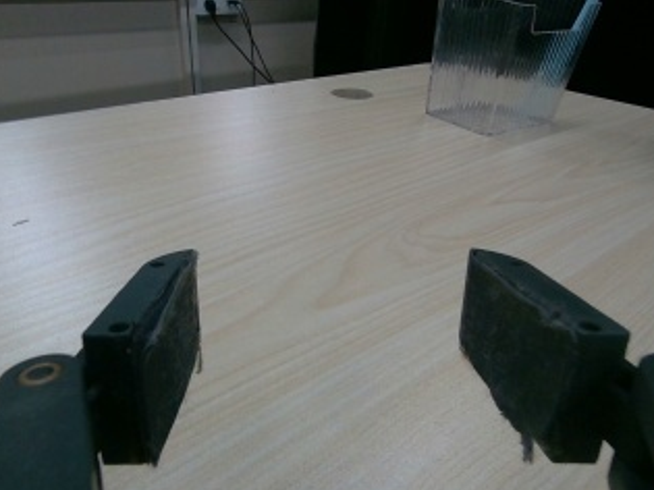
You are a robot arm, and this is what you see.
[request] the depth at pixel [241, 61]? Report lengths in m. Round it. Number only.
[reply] 1.55
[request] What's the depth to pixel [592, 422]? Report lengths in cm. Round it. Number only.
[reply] 7
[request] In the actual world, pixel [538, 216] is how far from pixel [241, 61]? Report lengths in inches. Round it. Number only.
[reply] 58
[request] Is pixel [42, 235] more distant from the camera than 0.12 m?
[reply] Yes
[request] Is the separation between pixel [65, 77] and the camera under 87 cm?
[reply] No
